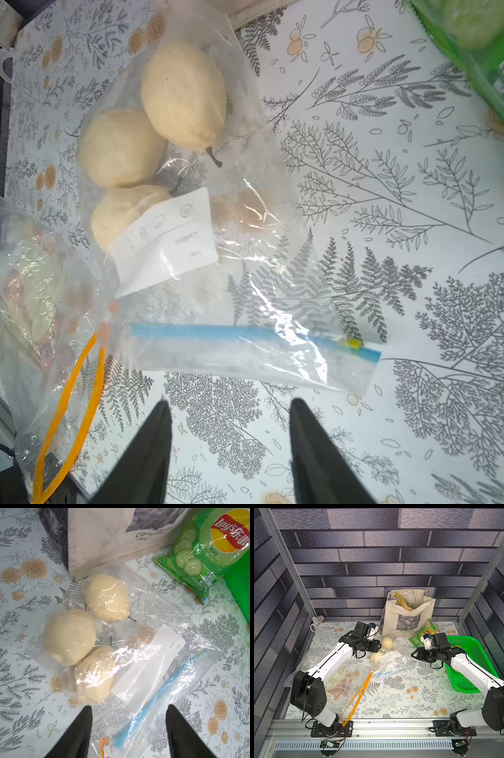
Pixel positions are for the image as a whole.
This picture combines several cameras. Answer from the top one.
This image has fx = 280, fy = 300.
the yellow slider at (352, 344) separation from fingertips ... 142 mm.
